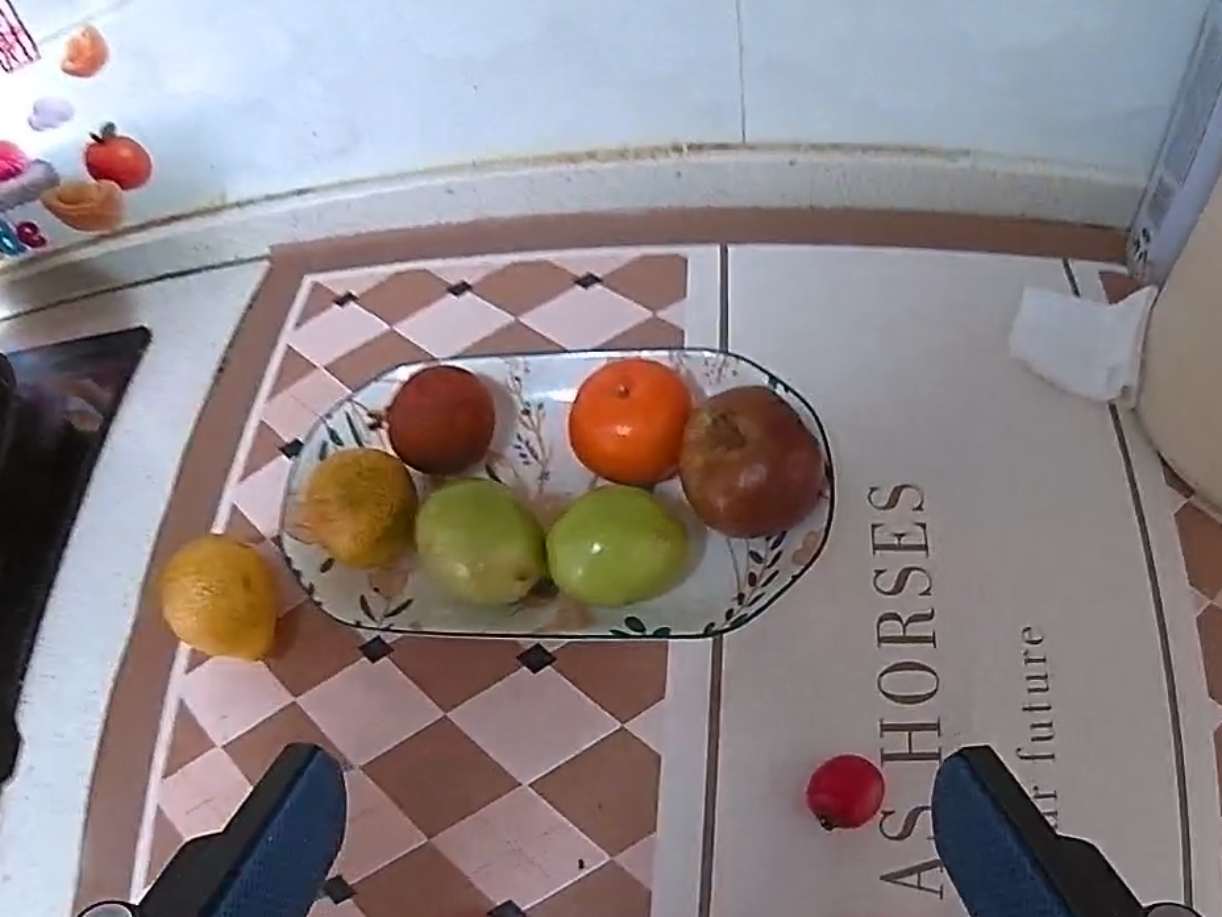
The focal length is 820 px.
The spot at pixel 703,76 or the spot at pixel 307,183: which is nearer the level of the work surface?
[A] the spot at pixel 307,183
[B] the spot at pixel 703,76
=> A
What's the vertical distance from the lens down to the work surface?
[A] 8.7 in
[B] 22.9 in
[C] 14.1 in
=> C
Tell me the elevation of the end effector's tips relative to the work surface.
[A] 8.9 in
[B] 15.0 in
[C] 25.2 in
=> A
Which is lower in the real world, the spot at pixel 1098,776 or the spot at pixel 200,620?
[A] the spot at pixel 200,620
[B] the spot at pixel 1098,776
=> B
